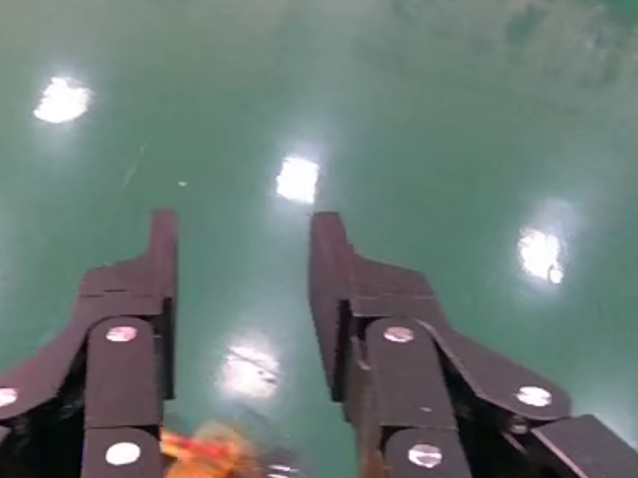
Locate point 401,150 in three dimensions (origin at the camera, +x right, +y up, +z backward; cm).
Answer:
(24.4, 27.6, -244.1)

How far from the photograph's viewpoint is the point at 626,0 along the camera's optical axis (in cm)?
399.6

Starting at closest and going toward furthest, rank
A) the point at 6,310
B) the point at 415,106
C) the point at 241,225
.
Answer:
the point at 6,310
the point at 241,225
the point at 415,106

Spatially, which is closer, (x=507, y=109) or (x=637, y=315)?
(x=637, y=315)

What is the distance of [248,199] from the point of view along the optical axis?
206.9 cm

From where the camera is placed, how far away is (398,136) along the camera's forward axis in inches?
98.21

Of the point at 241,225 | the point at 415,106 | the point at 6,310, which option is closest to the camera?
the point at 6,310

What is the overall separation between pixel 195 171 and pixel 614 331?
1157mm

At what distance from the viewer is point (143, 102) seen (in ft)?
7.402

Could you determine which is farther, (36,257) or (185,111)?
(185,111)

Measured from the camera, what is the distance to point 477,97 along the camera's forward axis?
9.292 feet

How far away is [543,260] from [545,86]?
1.064 meters

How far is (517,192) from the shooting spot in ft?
7.978

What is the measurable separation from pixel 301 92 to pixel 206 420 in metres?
1.326

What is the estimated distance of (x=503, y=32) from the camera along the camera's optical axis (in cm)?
332.5

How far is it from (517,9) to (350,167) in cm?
168.0

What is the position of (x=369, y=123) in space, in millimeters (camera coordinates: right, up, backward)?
(153, 370, -2509)

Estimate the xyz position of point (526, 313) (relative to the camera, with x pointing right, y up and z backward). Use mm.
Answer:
(509, -187, -2036)

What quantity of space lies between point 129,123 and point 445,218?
0.941m

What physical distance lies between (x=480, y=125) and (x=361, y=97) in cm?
41.5

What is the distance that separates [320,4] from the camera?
10.113 feet

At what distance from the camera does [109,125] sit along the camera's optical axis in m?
2.137

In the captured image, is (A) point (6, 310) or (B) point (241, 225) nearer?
(A) point (6, 310)
